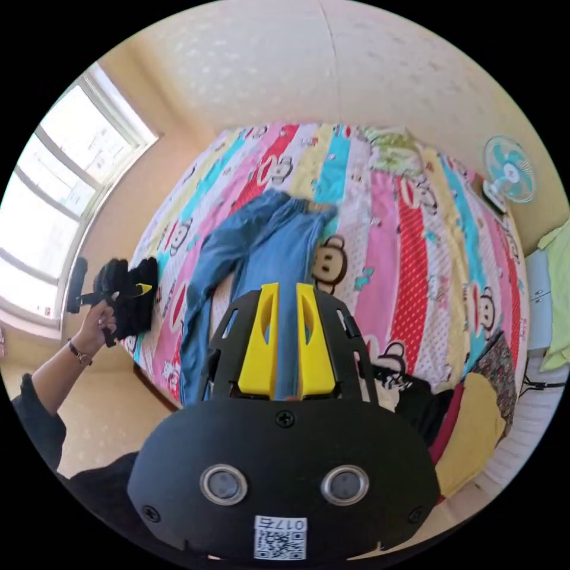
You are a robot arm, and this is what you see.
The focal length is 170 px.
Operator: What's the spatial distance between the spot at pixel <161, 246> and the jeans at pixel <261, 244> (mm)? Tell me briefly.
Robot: I get 512 mm.
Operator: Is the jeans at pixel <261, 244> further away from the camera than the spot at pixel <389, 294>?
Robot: Yes.
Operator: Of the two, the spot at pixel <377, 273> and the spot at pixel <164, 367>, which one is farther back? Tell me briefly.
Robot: The spot at pixel <164, 367>.
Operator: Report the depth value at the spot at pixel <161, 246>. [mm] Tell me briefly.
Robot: Approximately 623 mm.
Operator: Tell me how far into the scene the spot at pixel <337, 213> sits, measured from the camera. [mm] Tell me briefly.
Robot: Somewhere near 475 mm.
